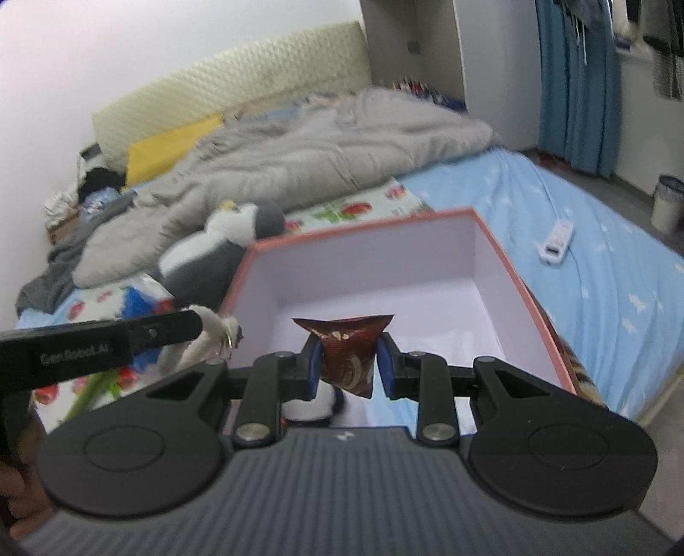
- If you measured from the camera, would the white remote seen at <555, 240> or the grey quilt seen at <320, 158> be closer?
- The white remote.
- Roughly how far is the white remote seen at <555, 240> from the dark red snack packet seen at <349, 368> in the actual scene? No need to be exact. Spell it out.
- Forty-nine centimetres.
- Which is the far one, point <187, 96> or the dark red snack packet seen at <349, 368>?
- Point <187, 96>.
